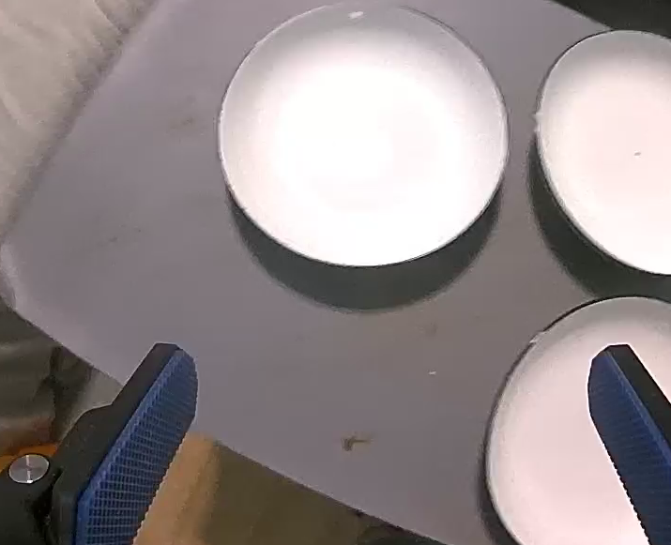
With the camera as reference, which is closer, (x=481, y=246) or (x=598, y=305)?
(x=598, y=305)

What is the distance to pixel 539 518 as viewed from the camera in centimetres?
30.2

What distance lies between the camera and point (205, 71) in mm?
372

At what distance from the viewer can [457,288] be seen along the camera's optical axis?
0.344m

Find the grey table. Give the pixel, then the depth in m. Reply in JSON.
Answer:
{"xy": [169, 162], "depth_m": 0.361}

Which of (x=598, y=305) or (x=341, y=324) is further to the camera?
(x=341, y=324)

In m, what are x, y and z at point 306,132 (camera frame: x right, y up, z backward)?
(-0.019, 0.087, -0.353)

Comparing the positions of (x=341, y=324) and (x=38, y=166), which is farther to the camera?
(x=38, y=166)

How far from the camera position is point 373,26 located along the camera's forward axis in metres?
0.346

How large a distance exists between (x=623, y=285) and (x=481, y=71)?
166 millimetres

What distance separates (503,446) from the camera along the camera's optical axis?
302mm

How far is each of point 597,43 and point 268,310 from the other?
0.897 ft

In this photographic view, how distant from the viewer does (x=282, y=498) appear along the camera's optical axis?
3.252 ft

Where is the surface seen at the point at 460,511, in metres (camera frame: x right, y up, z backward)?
(0.071, -0.147, -0.321)

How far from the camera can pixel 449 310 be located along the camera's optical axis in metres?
0.342

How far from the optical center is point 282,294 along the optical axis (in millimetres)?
346

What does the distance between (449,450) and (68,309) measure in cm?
25.3

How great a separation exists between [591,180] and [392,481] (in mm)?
225
